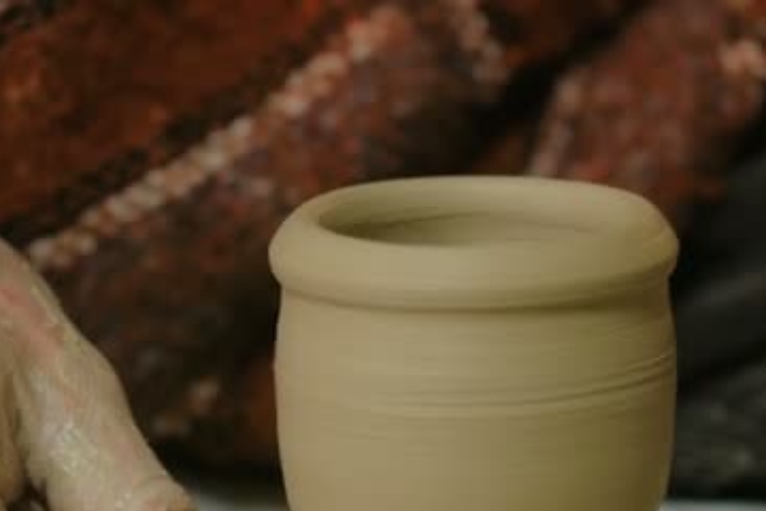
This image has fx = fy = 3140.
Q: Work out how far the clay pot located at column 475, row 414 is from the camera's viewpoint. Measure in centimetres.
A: ~68.8 centimetres
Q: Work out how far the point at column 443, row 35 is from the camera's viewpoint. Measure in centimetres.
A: ~96.7 centimetres
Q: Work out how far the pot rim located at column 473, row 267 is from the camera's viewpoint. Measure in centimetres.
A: ~67.9 centimetres
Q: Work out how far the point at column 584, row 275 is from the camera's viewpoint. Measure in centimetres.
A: ~68.4 centimetres
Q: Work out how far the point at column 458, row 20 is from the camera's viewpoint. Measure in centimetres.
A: ~96.7 centimetres
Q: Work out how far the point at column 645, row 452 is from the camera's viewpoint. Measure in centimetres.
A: ~71.1 centimetres
